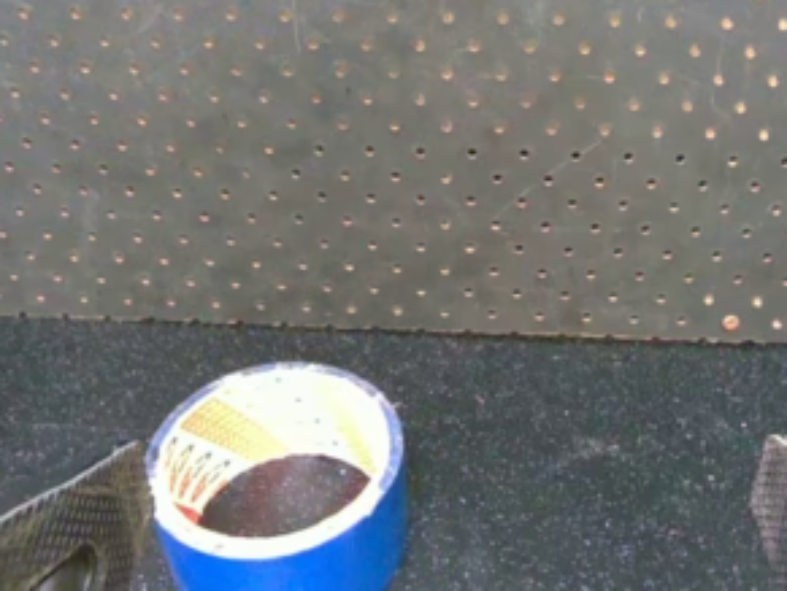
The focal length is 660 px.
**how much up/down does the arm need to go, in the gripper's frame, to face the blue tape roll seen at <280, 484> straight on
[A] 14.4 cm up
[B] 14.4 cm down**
B

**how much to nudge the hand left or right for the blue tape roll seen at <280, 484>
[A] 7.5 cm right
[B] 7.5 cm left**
B

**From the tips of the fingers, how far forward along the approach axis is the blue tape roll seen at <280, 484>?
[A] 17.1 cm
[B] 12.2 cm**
B

